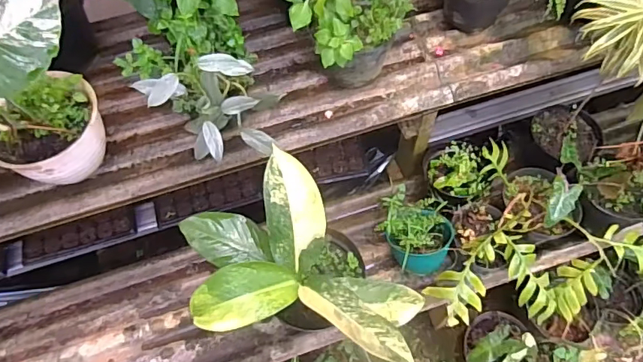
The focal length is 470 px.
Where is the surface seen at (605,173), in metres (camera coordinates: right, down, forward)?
(0.630, -0.016, 1.053)

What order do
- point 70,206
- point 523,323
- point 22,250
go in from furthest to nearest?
1. point 523,323
2. point 22,250
3. point 70,206

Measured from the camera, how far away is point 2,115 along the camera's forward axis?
2.532 feet

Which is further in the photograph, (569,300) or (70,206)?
(569,300)

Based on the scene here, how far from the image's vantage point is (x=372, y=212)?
126.0 centimetres

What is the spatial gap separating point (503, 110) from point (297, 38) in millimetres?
656

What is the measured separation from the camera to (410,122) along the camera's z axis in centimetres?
110.7

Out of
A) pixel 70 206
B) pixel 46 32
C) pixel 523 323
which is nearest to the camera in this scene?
pixel 46 32

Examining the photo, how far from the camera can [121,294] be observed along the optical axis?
116.9cm

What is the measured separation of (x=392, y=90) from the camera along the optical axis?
1.063m

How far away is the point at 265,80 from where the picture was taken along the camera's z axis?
108.4cm

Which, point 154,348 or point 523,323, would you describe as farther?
point 523,323

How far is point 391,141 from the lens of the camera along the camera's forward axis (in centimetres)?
129.9

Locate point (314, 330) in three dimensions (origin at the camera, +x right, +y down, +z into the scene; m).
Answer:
(-0.016, 0.333, 1.059)

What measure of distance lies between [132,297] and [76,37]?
2.047ft

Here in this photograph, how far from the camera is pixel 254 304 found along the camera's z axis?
804 mm

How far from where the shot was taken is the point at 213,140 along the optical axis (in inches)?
33.39

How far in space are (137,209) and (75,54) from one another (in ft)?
1.302

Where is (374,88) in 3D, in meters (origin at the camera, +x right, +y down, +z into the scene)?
(0.119, -0.208, 1.062)

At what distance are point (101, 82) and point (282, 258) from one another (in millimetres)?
668

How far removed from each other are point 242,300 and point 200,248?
137 millimetres

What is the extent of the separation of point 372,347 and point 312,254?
0.652 ft

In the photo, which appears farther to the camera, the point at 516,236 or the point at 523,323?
the point at 523,323
